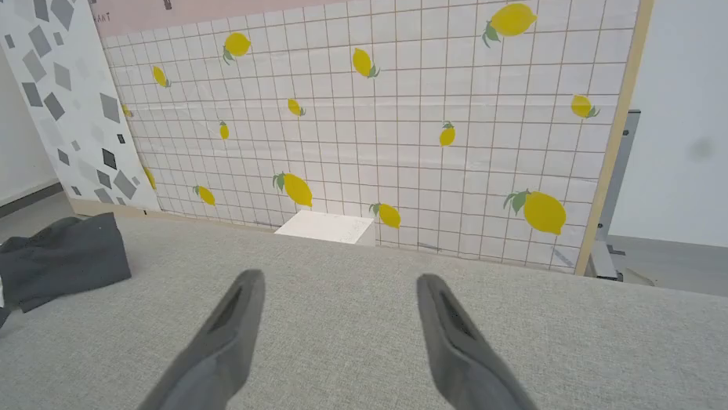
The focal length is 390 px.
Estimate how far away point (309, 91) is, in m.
0.896
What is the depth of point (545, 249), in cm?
83.2
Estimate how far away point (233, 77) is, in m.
0.964
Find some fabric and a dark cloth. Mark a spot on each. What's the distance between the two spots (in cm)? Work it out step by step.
Fabric: pixel (672, 379), depth ≈ 24.1 cm
Dark cloth: pixel (56, 263), depth ≈ 40.0 cm
Difference in the image plane ≈ 51.0 cm
Depth difference = 40.0 − 24.1 = 15.9 cm
Total distance = √(difference in the image plane² + depth difference²) = √(51.0² + 15.9²) = 53.4 cm
